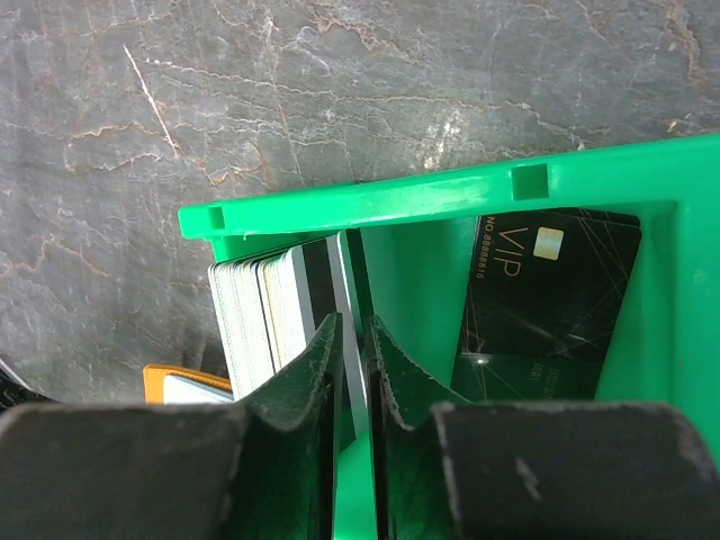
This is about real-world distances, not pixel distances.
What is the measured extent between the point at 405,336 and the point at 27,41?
0.308 metres

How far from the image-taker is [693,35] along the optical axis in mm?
130

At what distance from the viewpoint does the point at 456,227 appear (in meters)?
0.170

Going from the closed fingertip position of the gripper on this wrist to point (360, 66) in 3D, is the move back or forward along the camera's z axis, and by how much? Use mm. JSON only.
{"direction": "forward", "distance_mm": 32}

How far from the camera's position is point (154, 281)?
0.926 feet

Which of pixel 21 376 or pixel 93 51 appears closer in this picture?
pixel 93 51

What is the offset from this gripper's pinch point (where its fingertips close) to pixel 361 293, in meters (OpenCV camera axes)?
(0.003, -0.010, 0.012)

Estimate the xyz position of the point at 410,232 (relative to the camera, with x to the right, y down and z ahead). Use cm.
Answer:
(2.1, -1.6, 17.9)

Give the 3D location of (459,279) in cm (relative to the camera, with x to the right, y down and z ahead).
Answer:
(4.0, 0.3, 17.4)

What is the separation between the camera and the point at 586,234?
141mm

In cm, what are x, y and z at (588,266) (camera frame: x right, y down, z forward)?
(7.6, -0.2, 14.4)

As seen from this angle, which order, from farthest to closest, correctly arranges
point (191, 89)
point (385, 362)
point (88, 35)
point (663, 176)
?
point (88, 35)
point (191, 89)
point (385, 362)
point (663, 176)

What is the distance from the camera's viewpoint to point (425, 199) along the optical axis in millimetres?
102

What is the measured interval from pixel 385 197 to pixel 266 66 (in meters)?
0.132

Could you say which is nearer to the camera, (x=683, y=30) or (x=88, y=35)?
(x=683, y=30)

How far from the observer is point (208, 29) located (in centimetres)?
21.3

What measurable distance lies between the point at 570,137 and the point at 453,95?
4.5 centimetres

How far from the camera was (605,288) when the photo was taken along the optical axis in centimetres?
14.3

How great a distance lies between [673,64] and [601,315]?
3.17 inches

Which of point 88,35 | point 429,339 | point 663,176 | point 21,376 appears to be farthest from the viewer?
point 21,376

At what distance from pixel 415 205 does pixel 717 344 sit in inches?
2.58

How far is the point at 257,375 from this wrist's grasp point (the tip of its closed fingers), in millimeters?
46

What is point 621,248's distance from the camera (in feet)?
0.453

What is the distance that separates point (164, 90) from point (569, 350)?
0.234m

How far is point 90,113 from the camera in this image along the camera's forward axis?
0.271 metres

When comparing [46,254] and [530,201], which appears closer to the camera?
[530,201]

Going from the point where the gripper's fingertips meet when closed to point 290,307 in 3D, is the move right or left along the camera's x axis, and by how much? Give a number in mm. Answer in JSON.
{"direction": "left", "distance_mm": 21}
